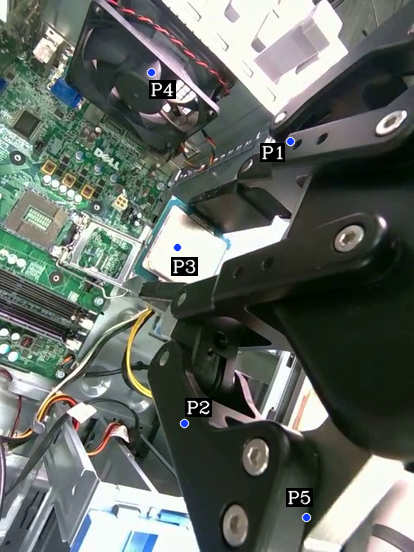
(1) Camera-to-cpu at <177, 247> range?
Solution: 5.8 inches
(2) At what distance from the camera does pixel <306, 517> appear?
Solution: 2.4 inches
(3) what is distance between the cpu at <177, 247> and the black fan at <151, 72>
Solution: 5.7 inches
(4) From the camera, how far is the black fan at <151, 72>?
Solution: 8.7 inches
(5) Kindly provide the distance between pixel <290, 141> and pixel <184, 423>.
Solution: 3.3 inches
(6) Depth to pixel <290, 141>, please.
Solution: 3.9 inches
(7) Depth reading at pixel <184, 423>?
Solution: 3.4 inches
